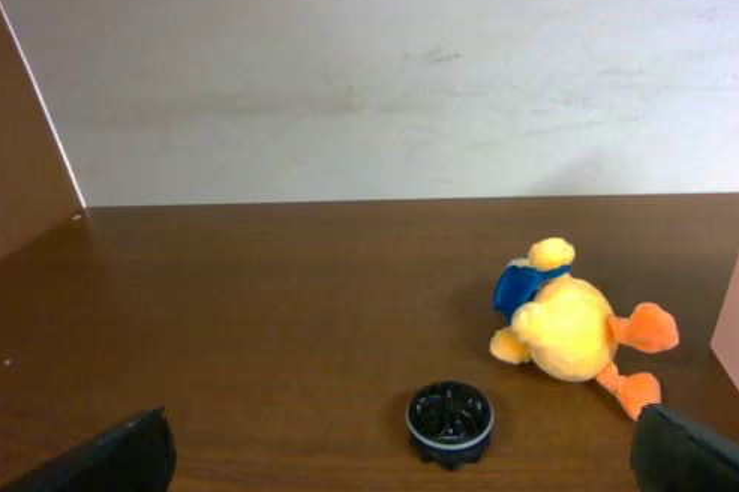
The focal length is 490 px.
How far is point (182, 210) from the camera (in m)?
0.650
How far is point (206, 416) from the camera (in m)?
0.331
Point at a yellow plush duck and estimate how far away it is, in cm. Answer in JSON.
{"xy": [565, 332], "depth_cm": 30.5}
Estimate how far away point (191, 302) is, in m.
0.457
